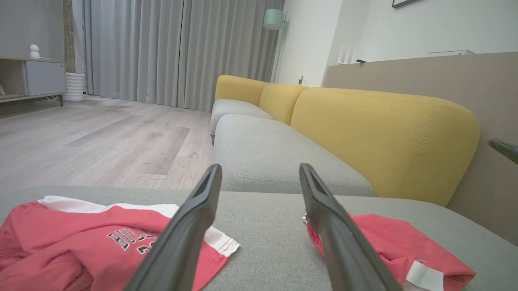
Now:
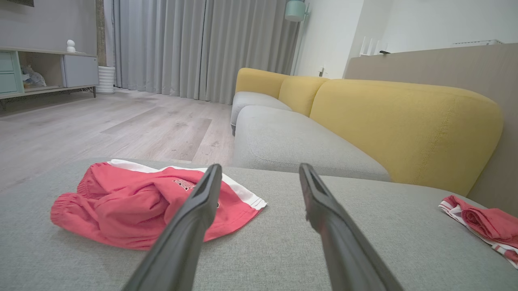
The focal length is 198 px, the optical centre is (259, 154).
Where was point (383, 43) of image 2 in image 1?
[359, 52]
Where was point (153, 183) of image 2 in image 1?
[70, 250]
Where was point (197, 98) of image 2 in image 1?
[175, 106]
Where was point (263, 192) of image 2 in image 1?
[236, 228]
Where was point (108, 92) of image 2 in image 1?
[77, 100]
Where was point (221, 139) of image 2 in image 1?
[200, 149]
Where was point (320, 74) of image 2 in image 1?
[299, 82]
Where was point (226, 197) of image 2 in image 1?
hidden
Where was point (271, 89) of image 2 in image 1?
[251, 96]
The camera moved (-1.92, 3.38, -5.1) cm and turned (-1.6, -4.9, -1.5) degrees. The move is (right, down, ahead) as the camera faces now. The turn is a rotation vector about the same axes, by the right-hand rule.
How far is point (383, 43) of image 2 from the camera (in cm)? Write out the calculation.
Match in image 1: (359, 52)
Lens distortion: small
With the camera's turn undone = (359, 52) rotated by (1.6, 4.9, 1.5) degrees = (386, 43)
Disparity in x = 386 − 383 = 3 px, too small to triangulate
Depth ≈ 169.2 cm
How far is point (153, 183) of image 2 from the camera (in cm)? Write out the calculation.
Match in image 1: (70, 250)
Lens distortion: too large to triangulate
Depth ≈ 20.3 cm
